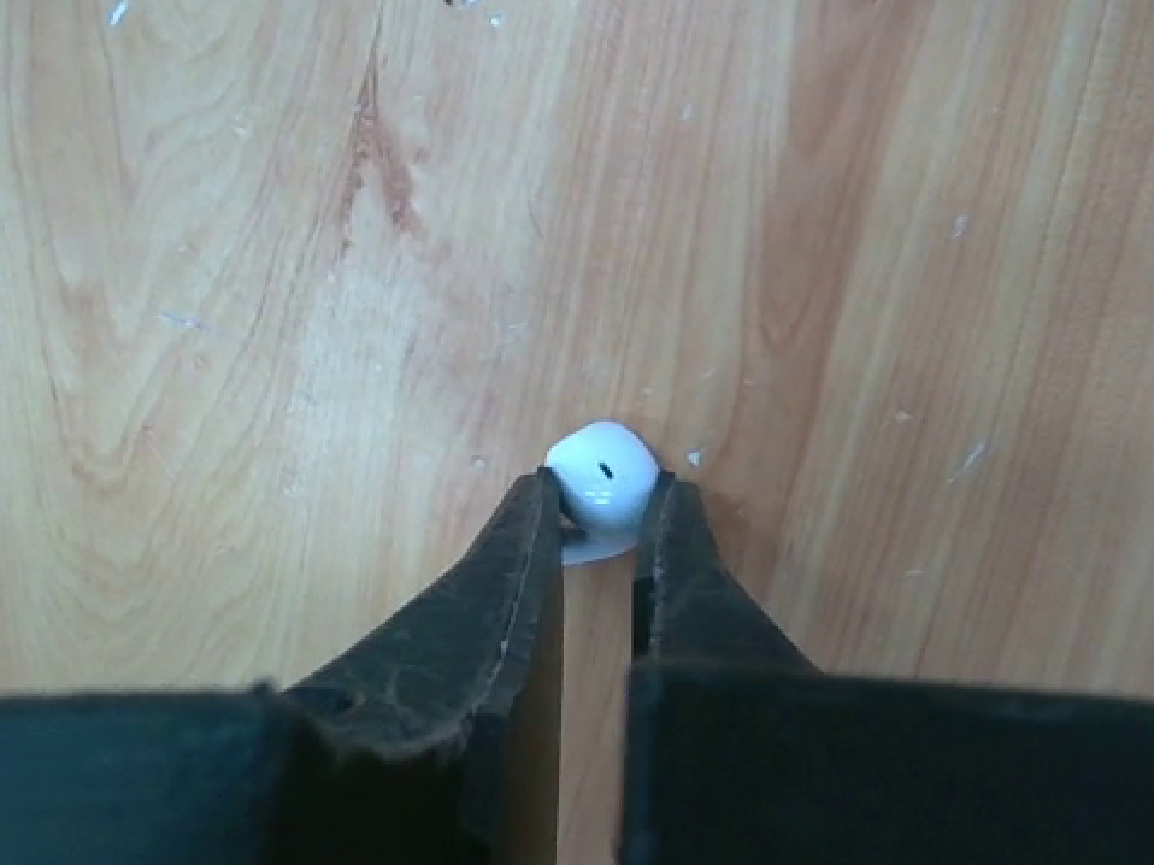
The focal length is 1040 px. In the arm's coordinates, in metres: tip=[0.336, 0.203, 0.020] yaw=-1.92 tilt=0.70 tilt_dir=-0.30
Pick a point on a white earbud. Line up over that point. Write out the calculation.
White earbud: at (603, 466)
Going straight down, the gripper lands at: (596, 498)
Gap right in the image ≈ 0.001 m
Gap up in the image ≈ 0.007 m
Image right, in the arm's axes = (cos(yaw), sin(yaw)) = (cos(-1.92), sin(-1.92)) = (-0.342, -0.940)
Image up, in the arm's axes = (-sin(yaw), cos(yaw)) = (0.940, -0.342)
Move = gap right * image right + gap up * image up = 0.001 * (-0.342, -0.940) + 0.007 * (0.940, -0.342) = (0.006, -0.003) m
Goal = tip + move = (0.336, 0.203) + (0.006, -0.003) = (0.342, 0.200) m
Distance to move = sqrt(0.006^2 + (-0.003)^2) = 0.007 m
Lined up before moving (within 0.02 m)? 0.007 < 0.02, so yes
